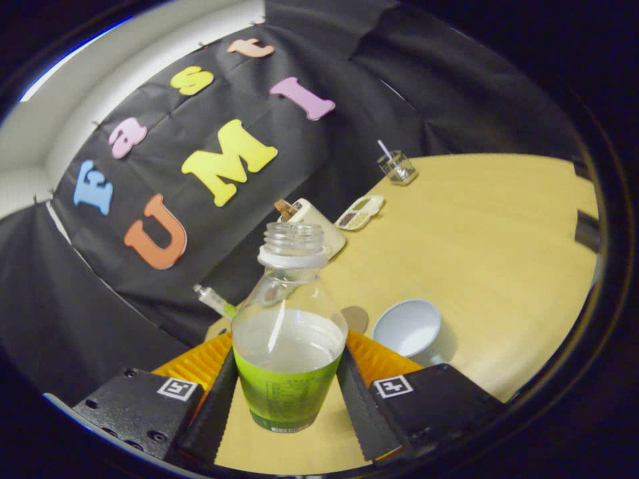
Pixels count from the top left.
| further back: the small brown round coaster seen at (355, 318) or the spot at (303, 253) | The small brown round coaster seen at (355, 318). |
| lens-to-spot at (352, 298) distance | 43.4 centimetres. |
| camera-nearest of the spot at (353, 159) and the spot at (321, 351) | The spot at (321, 351). |
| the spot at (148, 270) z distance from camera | 72.6 centimetres. |
